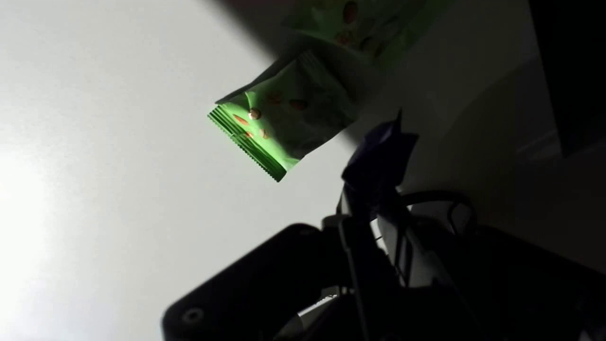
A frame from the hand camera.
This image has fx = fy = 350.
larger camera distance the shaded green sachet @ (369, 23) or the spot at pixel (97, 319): spot at pixel (97, 319)
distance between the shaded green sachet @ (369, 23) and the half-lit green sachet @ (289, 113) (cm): 8.8
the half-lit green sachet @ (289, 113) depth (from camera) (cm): 27.5
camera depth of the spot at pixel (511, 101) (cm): 33.7
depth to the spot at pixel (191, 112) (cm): 28.7
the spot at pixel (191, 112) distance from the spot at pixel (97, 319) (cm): 42.8
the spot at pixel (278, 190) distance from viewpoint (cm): 37.9
